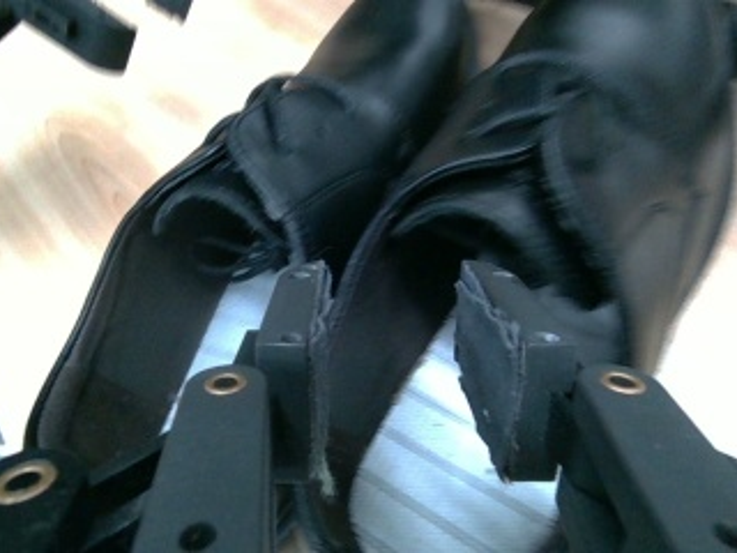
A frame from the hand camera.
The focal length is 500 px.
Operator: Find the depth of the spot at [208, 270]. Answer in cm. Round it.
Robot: around 23 cm
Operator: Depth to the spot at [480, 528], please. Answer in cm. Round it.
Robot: around 18 cm
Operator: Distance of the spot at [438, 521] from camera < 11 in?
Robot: yes
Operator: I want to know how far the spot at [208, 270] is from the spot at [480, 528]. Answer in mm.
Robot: around 157 mm
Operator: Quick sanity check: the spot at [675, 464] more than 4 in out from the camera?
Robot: no
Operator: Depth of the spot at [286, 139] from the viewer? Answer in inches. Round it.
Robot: around 7 in
